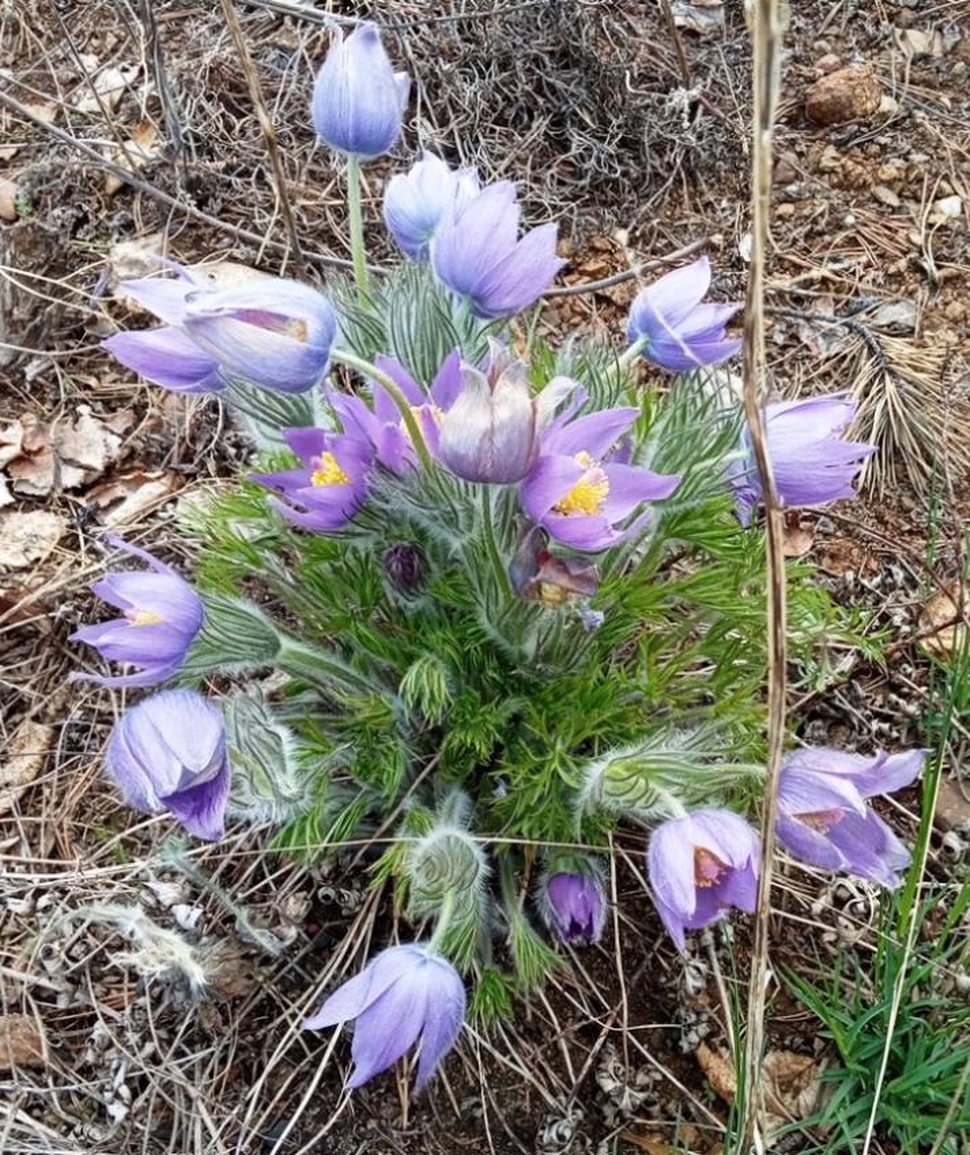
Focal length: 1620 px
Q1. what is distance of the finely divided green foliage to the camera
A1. Approx. 0.541 m

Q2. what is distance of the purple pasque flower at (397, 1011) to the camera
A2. Approx. 0.468 m

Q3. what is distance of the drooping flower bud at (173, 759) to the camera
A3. Approx. 0.464 m

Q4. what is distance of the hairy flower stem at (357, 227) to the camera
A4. Approx. 0.519 m

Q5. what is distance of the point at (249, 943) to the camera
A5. Approx. 0.582 m

